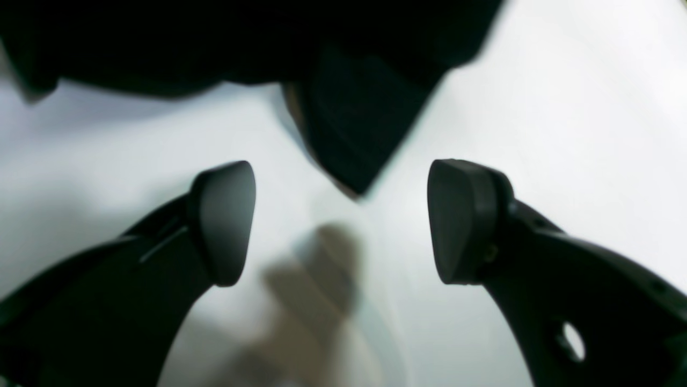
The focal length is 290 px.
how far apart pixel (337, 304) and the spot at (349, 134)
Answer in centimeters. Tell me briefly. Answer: Looks like 8.7 cm.
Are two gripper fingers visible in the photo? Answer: Yes, two gripper fingers are visible, one on each side.
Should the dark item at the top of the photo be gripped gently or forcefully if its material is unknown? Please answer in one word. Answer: Gently.
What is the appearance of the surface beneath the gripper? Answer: The surface is plain and white or very pale.
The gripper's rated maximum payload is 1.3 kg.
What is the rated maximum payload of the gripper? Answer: It is 1.3 kg.
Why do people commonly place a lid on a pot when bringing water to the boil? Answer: A lid keeps heat and steam inside, so the water boils sooner.
